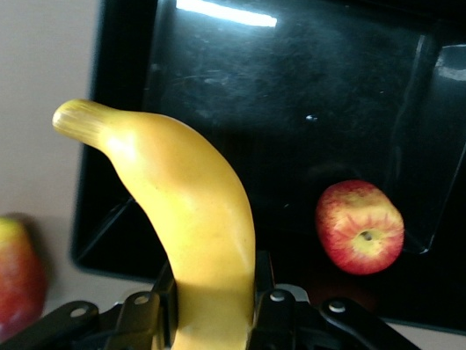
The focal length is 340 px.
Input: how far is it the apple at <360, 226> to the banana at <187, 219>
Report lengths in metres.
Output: Around 0.198 meters
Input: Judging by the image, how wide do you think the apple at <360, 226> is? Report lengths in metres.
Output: Around 0.069 meters
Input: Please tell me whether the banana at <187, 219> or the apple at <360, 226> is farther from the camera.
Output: The apple
